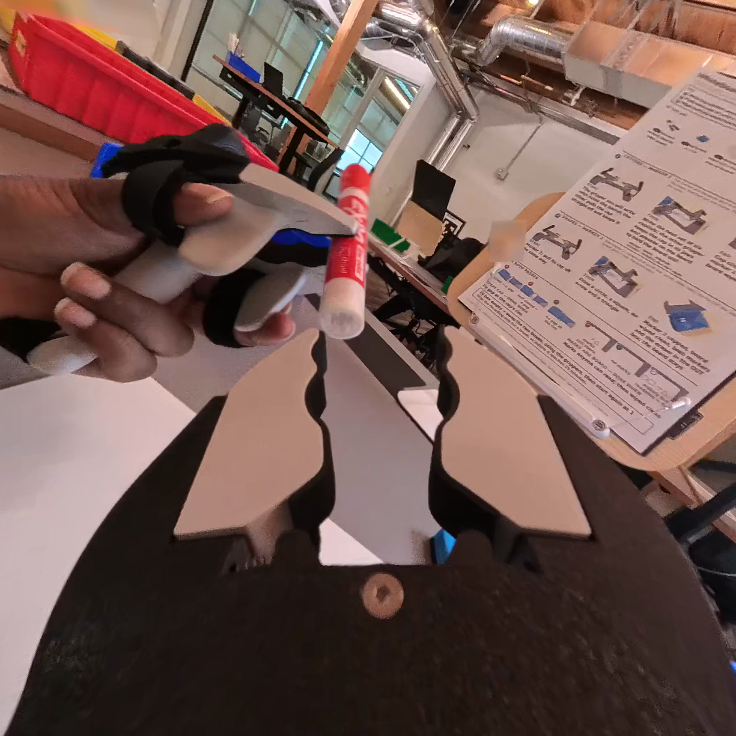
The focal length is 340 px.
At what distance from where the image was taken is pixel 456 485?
0.070 meters

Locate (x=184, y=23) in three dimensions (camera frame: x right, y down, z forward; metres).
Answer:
(-2.548, -4.823, 4.718)

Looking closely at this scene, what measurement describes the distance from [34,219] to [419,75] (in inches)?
233.56

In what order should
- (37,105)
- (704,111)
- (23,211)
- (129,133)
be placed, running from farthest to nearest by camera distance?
(129,133) → (37,105) → (704,111) → (23,211)

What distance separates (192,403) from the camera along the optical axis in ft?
0.962

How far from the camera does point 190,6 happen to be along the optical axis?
4.661 meters

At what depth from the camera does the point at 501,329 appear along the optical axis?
449mm

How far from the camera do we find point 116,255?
16.7 centimetres

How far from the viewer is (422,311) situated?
6.626ft

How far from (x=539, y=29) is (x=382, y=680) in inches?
169.88

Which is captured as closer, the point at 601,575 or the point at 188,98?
the point at 601,575

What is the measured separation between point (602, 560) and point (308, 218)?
5.99 inches

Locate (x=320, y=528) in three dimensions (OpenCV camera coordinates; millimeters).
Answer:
(-34, 120, 267)

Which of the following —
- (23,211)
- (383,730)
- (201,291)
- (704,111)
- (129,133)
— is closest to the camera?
(383,730)

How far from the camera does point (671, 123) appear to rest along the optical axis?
0.419m

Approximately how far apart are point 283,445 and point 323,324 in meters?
0.072

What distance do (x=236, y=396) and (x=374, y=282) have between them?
3.292 meters

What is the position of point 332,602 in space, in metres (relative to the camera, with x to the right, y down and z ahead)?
(-0.005, 0.033, 0.051)

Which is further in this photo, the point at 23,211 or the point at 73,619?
the point at 23,211

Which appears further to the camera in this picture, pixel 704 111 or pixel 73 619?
pixel 704 111

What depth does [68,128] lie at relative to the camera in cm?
52.9

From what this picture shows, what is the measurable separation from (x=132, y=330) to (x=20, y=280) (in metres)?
0.050

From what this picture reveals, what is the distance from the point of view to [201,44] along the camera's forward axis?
14.999 feet
